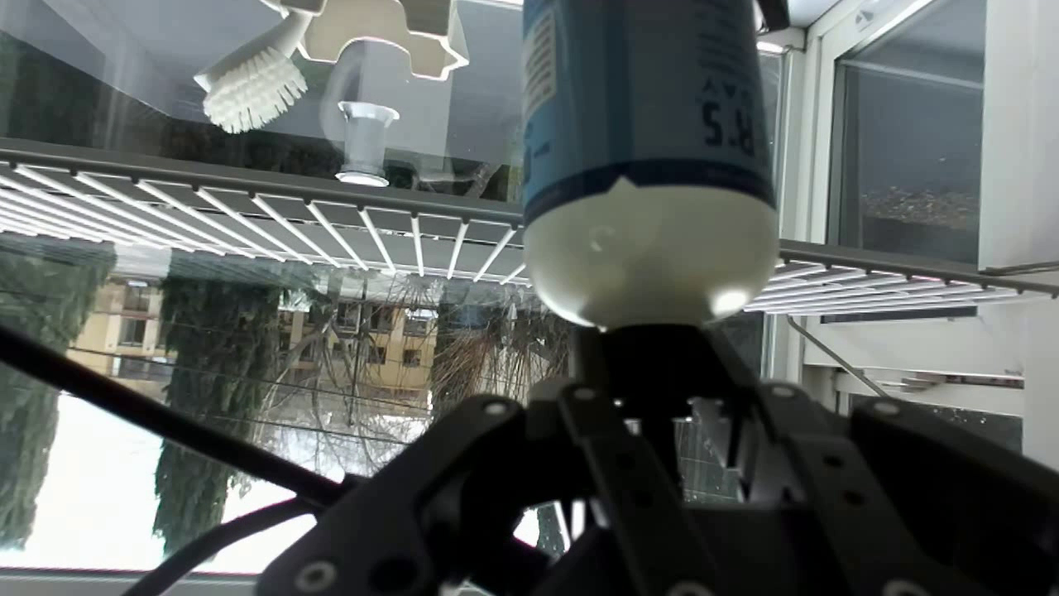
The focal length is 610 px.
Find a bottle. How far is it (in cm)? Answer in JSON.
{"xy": [652, 242], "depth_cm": 13.8}
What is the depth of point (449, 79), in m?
0.66
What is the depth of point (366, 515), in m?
0.09
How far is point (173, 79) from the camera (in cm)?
61.0
